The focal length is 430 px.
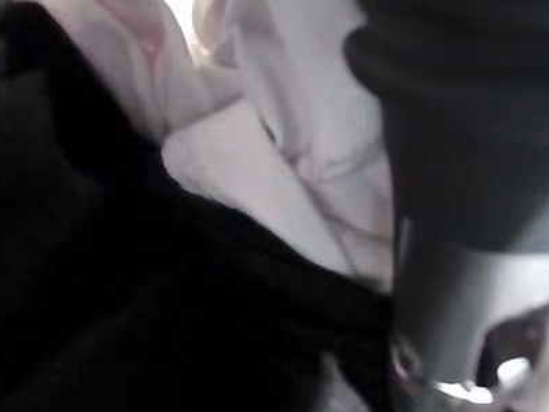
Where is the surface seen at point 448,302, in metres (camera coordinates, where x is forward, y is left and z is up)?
(0.085, -0.032, -0.018)

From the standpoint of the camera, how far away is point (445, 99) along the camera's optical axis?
0.206 feet

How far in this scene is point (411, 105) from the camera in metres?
0.07

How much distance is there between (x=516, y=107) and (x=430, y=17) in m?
0.02

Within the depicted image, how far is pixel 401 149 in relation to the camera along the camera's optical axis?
0.241 ft

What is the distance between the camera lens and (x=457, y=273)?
80 millimetres

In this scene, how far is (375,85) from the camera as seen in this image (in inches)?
2.77

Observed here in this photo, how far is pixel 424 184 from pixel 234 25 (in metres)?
0.06

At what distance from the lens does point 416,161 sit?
7.2 centimetres

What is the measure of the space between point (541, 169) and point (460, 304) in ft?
0.10

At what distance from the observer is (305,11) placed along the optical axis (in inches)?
3.59

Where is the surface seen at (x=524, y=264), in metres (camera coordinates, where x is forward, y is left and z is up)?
(0.076, -0.041, -0.009)

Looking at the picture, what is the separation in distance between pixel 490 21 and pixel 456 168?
0.02 meters

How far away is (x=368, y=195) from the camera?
98 mm

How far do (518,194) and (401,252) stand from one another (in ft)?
0.08

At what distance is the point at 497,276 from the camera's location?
0.256 feet

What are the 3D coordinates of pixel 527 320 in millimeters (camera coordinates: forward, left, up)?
(93, -50, -23)
